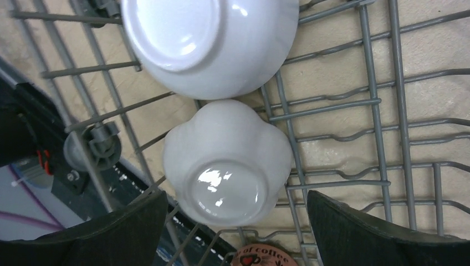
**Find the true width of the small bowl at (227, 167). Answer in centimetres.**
8.9

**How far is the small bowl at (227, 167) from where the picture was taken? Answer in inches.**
6.0

